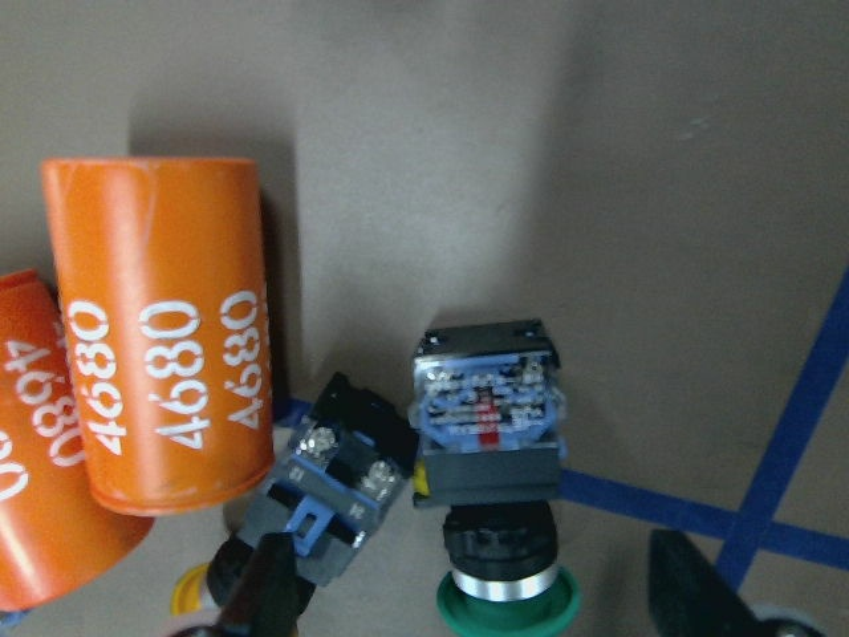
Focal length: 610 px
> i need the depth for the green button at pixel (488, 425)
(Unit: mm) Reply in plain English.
The camera sees the green button at pixel (488, 425) at a depth of 145 millimetres.
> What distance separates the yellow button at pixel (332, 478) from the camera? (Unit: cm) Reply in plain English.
Measured from the camera, the yellow button at pixel (332, 478) is 14.6 centimetres away.
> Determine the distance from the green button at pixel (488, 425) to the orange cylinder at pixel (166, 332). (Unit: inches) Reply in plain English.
A string stretched from the green button at pixel (488, 425) to the orange cylinder at pixel (166, 332) would measure 3.0 inches.
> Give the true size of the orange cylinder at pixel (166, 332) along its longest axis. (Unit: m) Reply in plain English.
At full length, the orange cylinder at pixel (166, 332) measures close to 0.080 metres.
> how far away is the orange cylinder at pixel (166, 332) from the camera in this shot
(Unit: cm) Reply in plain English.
The orange cylinder at pixel (166, 332) sits 13.2 centimetres from the camera.
